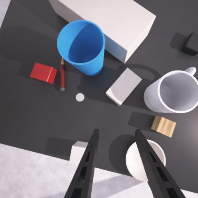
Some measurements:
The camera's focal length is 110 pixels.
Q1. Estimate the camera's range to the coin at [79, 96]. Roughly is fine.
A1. 278mm

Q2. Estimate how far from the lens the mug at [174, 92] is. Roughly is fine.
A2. 237mm

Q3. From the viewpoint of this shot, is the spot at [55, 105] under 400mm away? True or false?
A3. True

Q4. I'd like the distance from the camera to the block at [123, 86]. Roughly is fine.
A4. 226mm

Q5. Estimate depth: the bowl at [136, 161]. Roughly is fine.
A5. 240mm

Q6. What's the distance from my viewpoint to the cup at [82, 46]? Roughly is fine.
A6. 253mm

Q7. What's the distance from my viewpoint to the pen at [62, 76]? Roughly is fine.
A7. 281mm

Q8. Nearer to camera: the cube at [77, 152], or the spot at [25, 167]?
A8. The cube at [77, 152]

